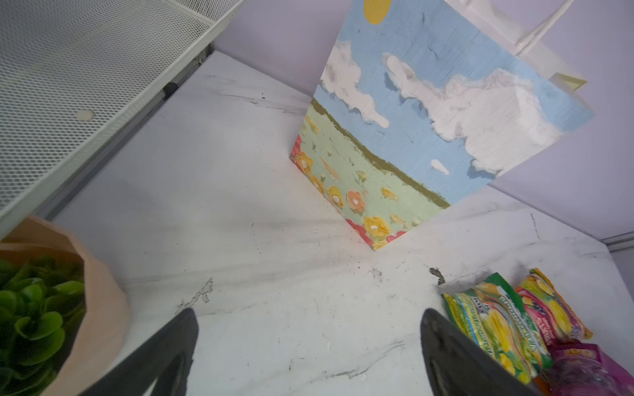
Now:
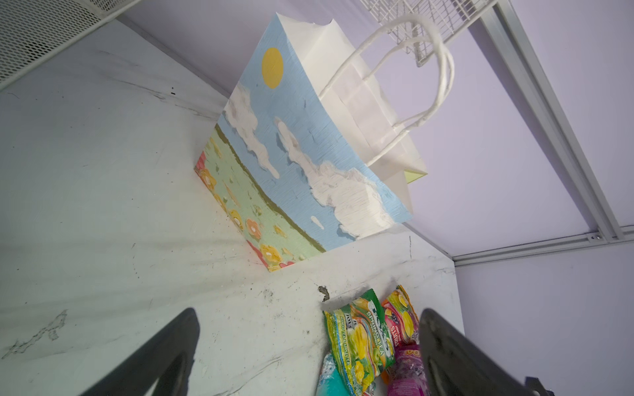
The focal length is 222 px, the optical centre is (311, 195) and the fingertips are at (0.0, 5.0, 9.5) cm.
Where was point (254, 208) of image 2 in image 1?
[357, 175]
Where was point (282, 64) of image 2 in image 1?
out of view
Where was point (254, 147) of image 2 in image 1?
[356, 103]
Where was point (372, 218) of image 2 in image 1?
[526, 135]
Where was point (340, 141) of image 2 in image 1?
[477, 40]
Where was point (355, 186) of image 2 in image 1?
[499, 96]
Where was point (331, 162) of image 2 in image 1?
[462, 74]
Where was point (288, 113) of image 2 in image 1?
[400, 41]
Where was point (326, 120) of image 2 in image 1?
[455, 21]
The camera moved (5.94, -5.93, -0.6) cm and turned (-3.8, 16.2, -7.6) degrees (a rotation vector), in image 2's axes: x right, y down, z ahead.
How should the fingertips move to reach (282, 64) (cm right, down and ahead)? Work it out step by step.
In image 1: out of view, so can't triangulate
Estimated depth: about 19.1 cm
Right of the camera: about -2.5 cm
Down from the camera: about -10.5 cm
From the fingertips = (right, down, depth) - fingertips = (-2.5, -10.5, 19.1) - (0.0, 5.0, 9.5) = (-2.5, -15.5, 9.6) cm
Is that point where the fingertips would close? no
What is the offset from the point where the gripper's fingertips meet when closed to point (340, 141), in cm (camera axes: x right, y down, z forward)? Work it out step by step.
In image 1: (477, 40)
Lens distortion: small
With the camera's turn undone = (477, 40) rotated by (3.8, -16.2, 7.6) degrees = (416, 61)
Parallax in y = 61 - 141 = -80 px
Pixels from centre = 61 - 195 = -134 px
Depth = (focal length * move down - pixels from centre * move ahead) / parallax = (222 * (-5.93) - (-134) * (-0.6)) / (-80) = (-1316.46 - 80.4) / (-80) = -1396.86 / (-80) = 17.5 cm
Right of the camera: about 2.3 cm
Down from the camera: about -3.9 cm
From the fingertips = (right, down, depth) - fingertips = (2.3, -3.9, 17.5) - (0.0, 5.0, 9.5) = (2.3, -8.9, 8.0) cm
Is that point where the fingertips would close? no
